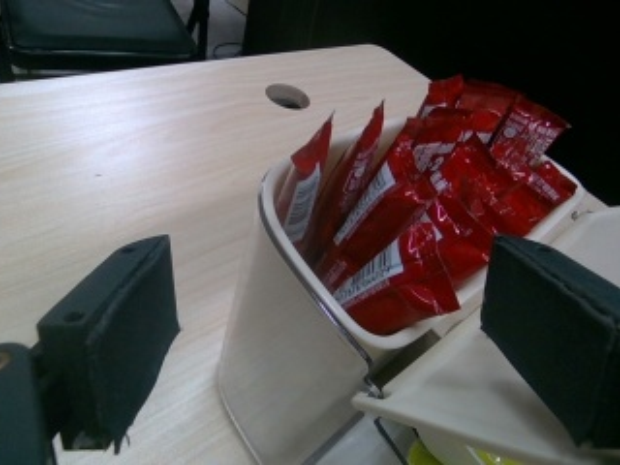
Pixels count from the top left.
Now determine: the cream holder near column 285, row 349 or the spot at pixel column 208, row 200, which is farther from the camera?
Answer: spot at pixel column 208, row 200
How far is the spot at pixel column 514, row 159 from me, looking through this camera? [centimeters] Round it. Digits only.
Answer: 17
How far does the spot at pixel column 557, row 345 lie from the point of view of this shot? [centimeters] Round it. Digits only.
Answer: 7
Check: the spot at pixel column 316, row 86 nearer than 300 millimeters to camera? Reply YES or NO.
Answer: NO
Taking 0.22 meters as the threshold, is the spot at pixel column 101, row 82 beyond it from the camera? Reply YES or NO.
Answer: YES
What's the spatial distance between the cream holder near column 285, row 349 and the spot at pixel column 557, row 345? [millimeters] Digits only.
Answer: 88
